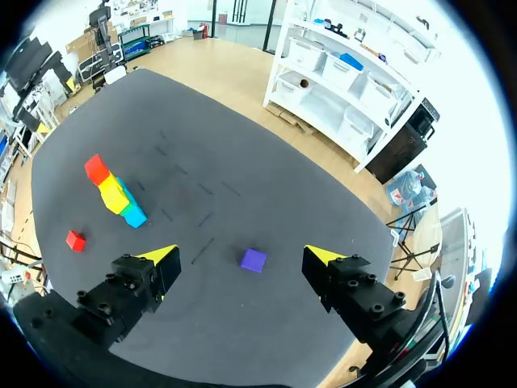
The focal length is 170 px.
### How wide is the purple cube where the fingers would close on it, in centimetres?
3.5cm.

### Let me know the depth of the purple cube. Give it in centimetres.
23.5cm.

